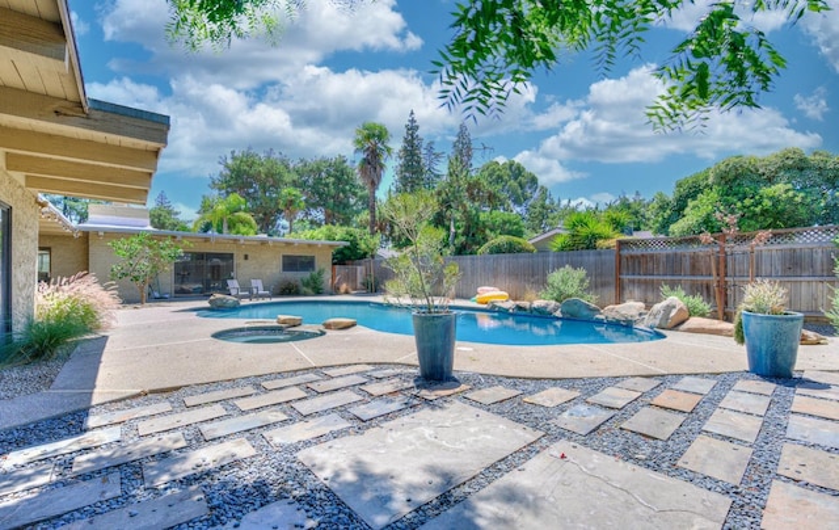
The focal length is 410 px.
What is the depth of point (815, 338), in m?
6.275
